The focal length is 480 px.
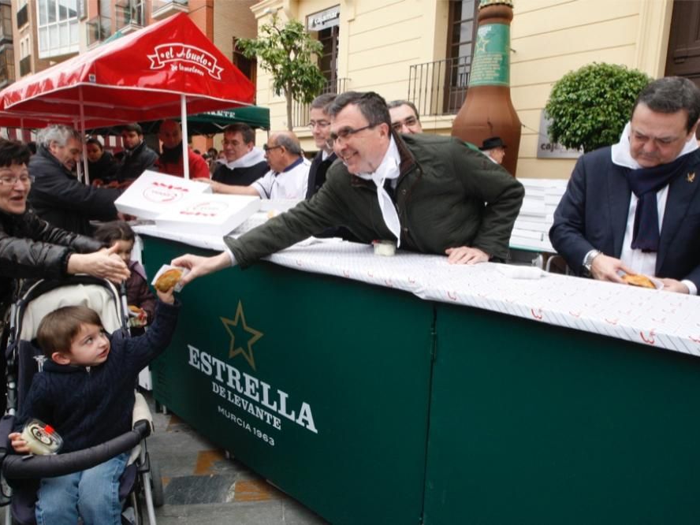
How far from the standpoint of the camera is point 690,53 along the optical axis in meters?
6.78

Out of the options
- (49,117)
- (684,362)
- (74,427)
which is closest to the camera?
(684,362)

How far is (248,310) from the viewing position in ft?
8.06

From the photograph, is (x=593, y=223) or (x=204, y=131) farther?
(x=204, y=131)

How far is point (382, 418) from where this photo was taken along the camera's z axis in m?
1.89

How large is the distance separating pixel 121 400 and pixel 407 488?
4.13 ft

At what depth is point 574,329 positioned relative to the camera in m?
1.35

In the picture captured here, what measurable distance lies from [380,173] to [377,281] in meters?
0.57

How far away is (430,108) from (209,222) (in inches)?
314

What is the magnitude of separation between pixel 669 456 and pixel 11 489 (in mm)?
2334

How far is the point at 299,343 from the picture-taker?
2194 millimetres

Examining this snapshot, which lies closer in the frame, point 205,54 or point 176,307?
point 176,307

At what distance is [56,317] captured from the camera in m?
1.94

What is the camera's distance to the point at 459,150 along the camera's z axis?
2219mm

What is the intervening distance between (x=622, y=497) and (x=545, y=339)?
1.50 feet

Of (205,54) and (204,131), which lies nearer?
(205,54)

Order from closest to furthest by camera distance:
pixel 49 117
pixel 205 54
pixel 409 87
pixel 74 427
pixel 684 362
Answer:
1. pixel 684 362
2. pixel 74 427
3. pixel 205 54
4. pixel 49 117
5. pixel 409 87

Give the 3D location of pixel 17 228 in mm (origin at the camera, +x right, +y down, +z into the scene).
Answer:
(-1634, -165, 2330)

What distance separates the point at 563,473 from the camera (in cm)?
142

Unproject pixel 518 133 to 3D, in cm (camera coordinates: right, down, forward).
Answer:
(263, -202, 760)

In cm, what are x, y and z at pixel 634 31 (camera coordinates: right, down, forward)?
(413, -335, 711)

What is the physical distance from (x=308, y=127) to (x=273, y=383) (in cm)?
1087

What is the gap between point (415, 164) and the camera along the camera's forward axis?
2.14 meters
